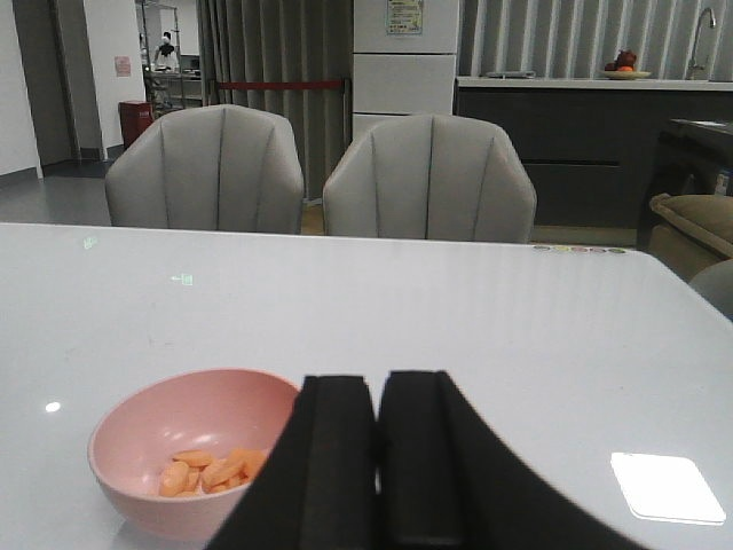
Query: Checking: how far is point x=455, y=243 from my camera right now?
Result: 35.8 inches
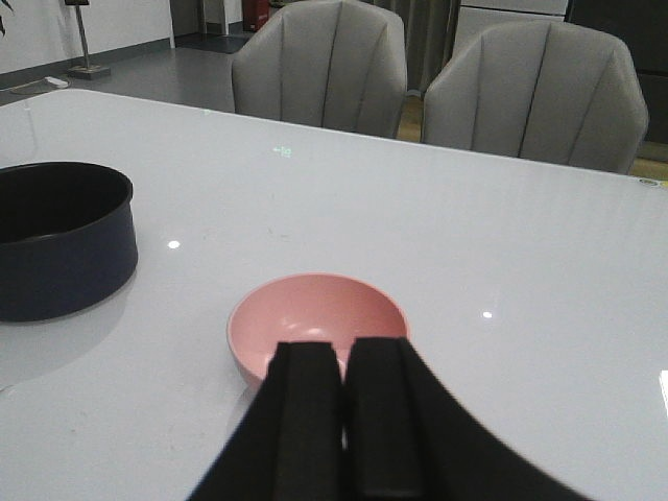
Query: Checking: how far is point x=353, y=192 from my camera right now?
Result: 28.4 inches
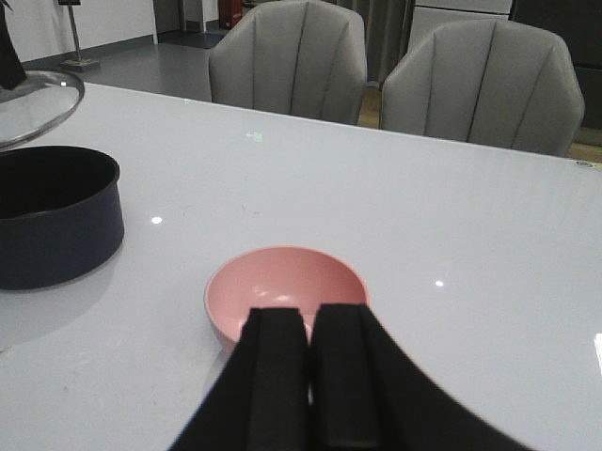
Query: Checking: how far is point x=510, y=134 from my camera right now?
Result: 47.4 inches
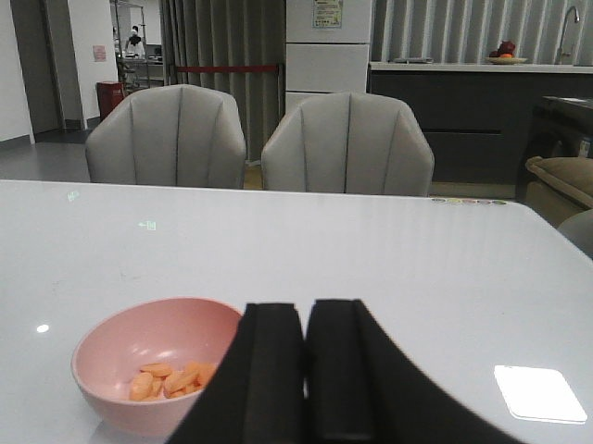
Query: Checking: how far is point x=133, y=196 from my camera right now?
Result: 34.9 inches
